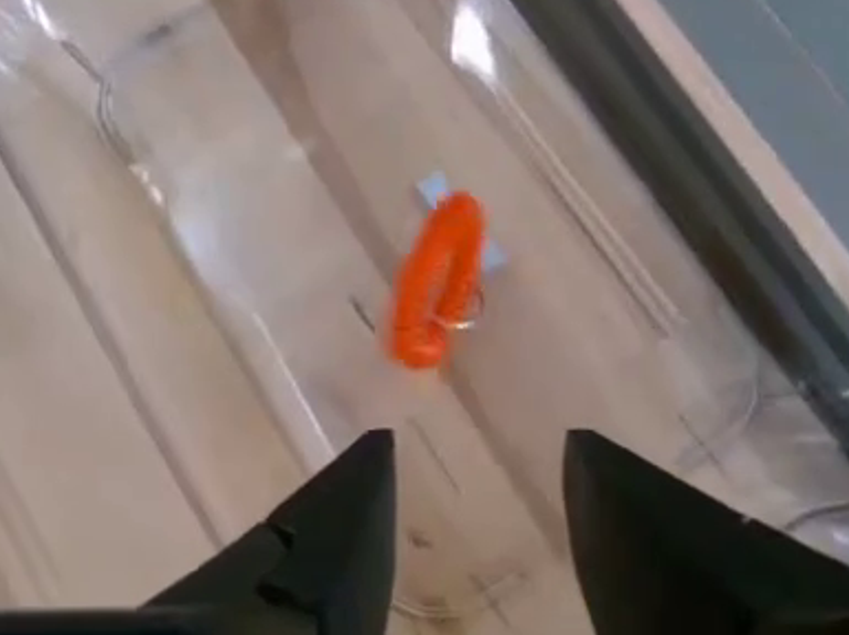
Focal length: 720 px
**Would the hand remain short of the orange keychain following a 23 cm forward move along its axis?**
no

